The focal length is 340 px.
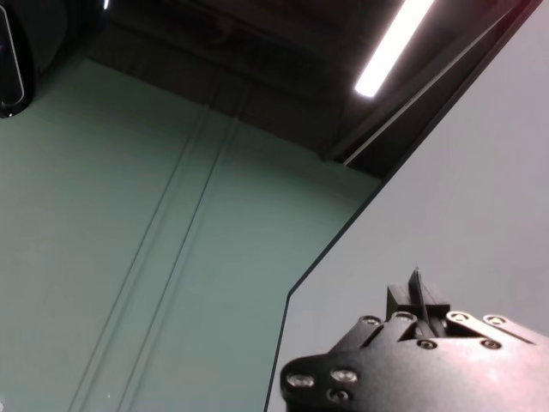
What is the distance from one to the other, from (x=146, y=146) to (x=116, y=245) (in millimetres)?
433

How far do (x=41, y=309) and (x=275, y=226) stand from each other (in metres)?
0.878

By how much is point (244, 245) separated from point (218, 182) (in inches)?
11.54

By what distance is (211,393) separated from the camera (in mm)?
1145

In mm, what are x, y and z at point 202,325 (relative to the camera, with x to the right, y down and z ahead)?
(-258, 424, 1217)

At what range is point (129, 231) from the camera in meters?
1.261

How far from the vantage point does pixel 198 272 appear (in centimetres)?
128.3

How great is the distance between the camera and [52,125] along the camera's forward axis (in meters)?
1.293

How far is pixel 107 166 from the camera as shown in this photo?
131.7 centimetres

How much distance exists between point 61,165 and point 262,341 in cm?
99.6

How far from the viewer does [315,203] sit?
1.539 meters

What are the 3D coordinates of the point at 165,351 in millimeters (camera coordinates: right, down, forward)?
(-372, 493, 1155)

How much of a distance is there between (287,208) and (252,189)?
17.5 cm

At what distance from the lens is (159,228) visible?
129.8 centimetres

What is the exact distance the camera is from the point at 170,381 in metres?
1.126

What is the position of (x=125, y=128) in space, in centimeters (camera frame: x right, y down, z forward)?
(-61.8, -33.0, 139.8)

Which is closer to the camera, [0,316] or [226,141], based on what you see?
[0,316]

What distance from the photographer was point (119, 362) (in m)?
1.106

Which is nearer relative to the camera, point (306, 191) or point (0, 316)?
point (0, 316)

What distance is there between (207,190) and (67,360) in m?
0.761
